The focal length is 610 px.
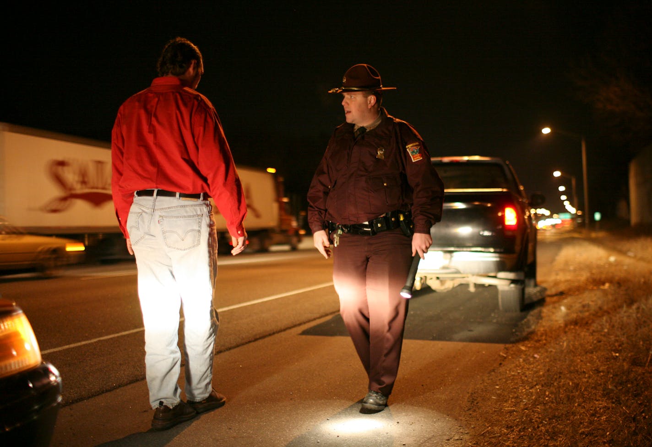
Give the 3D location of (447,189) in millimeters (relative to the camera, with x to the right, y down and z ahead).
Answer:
(1609, -456, 8102)

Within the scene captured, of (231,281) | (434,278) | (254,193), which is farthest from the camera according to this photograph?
(254,193)

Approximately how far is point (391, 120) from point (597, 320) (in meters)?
3.91

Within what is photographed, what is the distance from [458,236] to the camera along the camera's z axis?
22.5 ft

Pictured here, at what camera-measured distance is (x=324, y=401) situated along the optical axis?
157 inches

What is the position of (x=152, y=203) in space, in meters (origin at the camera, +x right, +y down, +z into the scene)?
(-0.96, -0.11, 3.36)

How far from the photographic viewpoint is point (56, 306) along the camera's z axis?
28.7 ft

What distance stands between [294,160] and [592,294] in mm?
56622

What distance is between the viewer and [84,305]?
8.82m

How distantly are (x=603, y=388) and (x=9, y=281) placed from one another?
505 inches

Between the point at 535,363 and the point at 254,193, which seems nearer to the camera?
the point at 535,363

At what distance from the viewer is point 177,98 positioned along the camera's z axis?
11.3 feet

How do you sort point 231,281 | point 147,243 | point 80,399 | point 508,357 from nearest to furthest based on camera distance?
1. point 147,243
2. point 80,399
3. point 508,357
4. point 231,281

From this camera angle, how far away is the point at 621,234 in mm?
31656

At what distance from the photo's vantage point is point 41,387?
2244mm

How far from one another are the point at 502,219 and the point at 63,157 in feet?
48.1

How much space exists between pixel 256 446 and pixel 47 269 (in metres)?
12.7

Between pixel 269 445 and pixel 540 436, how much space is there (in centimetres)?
142

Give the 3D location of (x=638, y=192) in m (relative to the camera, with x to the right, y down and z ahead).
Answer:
(20.34, -2.00, 39.69)

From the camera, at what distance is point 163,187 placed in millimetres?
3357

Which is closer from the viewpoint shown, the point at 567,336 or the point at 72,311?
the point at 567,336

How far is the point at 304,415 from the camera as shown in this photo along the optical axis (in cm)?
372

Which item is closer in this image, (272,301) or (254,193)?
(272,301)
